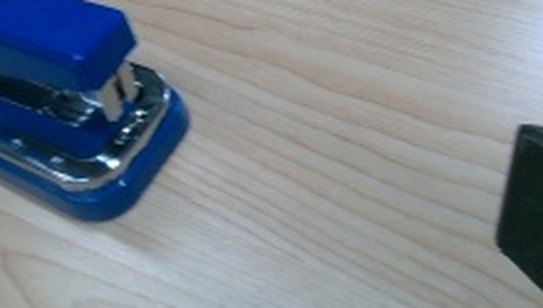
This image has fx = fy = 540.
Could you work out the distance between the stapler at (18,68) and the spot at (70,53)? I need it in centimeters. 2.4 centimetres
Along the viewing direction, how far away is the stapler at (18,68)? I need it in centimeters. 14.8 centimetres
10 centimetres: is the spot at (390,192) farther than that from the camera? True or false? true
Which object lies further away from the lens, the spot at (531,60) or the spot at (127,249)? the spot at (531,60)
